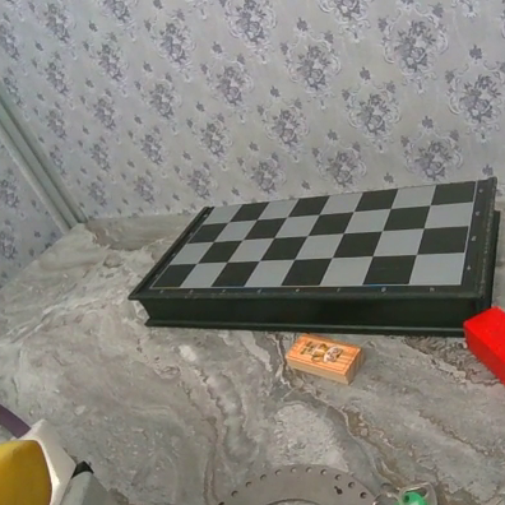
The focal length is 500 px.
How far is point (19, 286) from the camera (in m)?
0.750
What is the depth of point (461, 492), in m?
0.301
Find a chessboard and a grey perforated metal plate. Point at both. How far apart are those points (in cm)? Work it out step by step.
Chessboard: at (395, 259), depth ≈ 43.7 cm
Grey perforated metal plate: at (325, 486), depth ≈ 33.2 cm
Gap across the image ≈ 16.9 cm
Depth gap = 43.7 − 33.2 = 10.5 cm
Total distance = √(gap across the image² + depth gap²) = √(16.9² + 10.5²) = 19.9 cm
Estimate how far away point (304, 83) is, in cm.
58.2
